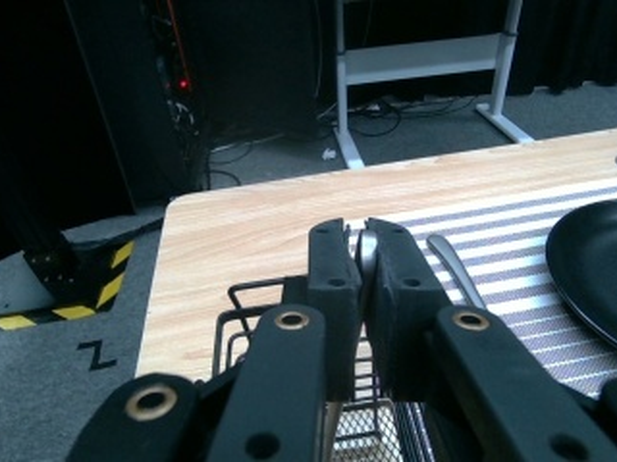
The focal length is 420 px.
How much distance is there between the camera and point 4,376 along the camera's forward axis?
1049mm

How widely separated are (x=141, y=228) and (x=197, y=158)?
37.1 cm

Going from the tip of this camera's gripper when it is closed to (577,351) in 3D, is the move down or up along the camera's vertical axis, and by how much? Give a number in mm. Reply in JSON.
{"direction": "down", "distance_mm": 79}

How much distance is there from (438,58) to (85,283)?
158.2cm

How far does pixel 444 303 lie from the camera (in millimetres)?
78

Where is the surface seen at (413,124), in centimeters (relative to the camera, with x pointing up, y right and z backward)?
(50.3, 49.4, -196.2)

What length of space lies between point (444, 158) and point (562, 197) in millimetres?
140

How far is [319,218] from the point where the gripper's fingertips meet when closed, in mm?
334

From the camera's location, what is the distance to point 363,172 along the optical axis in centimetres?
51.2

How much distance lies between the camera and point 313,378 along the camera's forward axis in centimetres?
5.7

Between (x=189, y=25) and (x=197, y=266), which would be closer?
(x=197, y=266)

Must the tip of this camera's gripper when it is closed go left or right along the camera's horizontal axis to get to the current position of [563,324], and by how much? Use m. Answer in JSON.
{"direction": "right", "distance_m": 0.184}

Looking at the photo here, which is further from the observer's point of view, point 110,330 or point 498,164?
point 110,330

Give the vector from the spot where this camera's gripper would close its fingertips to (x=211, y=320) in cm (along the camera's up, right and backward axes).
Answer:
(-6.7, -9.3, -23.8)

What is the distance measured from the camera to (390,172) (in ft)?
1.663

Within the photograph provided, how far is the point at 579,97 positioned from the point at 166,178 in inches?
78.91

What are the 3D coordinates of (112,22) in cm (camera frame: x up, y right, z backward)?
(57.0, -53.3, -114.3)

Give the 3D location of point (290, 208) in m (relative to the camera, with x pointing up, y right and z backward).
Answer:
(0.025, -0.020, -0.466)

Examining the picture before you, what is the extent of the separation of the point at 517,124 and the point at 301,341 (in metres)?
2.124

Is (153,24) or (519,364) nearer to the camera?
(519,364)

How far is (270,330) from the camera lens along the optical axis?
6.8 centimetres

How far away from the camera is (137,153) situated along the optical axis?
136.0 centimetres

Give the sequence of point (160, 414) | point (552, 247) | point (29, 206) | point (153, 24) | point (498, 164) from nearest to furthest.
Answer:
point (160, 414)
point (552, 247)
point (498, 164)
point (29, 206)
point (153, 24)

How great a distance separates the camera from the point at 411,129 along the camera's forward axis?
1.916 m

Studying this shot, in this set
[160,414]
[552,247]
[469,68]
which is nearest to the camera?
[160,414]

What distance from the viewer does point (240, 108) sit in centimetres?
181.9

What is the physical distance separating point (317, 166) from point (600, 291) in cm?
145.5
